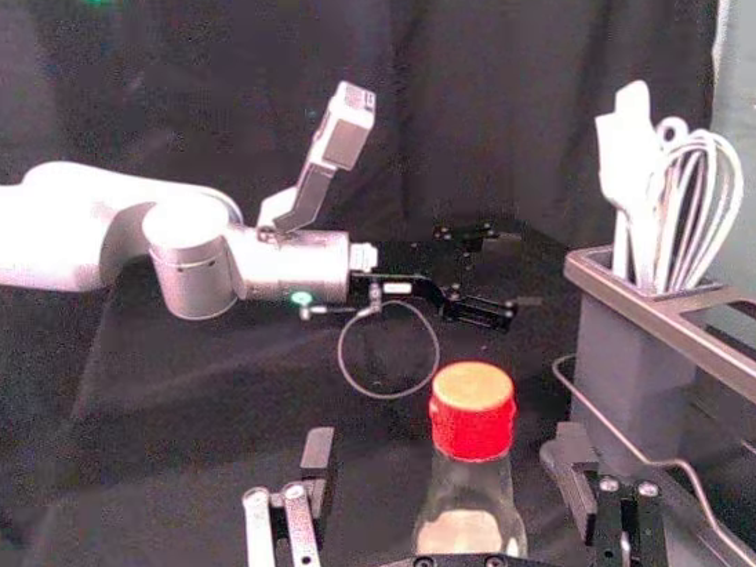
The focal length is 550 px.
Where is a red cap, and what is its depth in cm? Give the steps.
Position in the image: (472, 407)
Opposite edges: (472, 362), (472, 460)
Span in pixels = 460 - 362 = 98 px
Actual span ≈ 3.4 cm
Depth = focal length · actual span / span in pixels = 550 · 3.4 / 98 = 19.1 cm
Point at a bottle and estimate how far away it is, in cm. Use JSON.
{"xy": [469, 516], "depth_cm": 18.3}
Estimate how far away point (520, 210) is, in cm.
94.7
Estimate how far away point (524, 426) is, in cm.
42.6
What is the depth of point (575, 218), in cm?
95.8
